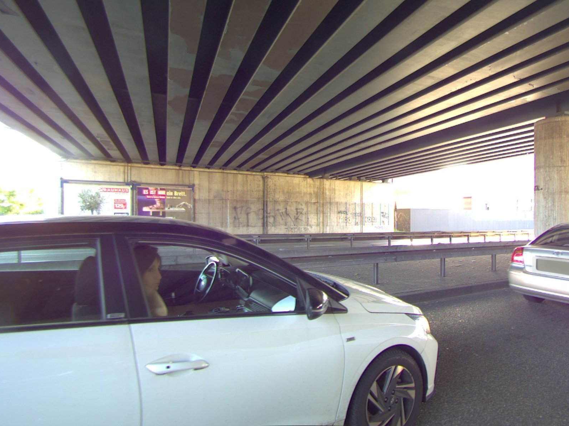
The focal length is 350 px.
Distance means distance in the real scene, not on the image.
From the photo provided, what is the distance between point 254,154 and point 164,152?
539 centimetres

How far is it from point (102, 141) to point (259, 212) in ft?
39.5

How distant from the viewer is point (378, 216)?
3303 cm

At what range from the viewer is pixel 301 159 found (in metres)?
24.2

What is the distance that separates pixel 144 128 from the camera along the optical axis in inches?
627

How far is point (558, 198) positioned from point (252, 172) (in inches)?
783

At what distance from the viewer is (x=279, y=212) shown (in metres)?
28.3

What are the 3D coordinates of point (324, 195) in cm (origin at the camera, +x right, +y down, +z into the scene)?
(352, -145, 3022)

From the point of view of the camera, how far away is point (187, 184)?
25.0m

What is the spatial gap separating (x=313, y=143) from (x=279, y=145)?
1.92m

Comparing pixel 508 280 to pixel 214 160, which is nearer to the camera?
pixel 508 280

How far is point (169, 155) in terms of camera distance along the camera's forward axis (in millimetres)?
22905

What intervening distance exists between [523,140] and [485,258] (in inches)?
412

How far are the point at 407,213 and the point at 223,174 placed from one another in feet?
65.8

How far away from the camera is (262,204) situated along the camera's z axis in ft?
90.8

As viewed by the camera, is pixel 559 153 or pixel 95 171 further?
pixel 95 171

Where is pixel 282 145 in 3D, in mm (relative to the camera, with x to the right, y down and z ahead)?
(-68, -3950, 21176)

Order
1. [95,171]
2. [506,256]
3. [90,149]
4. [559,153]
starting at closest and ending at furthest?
[506,256] < [559,153] < [90,149] < [95,171]

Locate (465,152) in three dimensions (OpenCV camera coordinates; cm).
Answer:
(1102, -357, 2066)

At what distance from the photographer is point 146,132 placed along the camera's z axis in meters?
16.8

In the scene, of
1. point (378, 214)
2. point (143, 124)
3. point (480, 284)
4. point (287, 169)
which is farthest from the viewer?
point (378, 214)

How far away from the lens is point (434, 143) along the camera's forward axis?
1816cm

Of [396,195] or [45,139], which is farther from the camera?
[396,195]
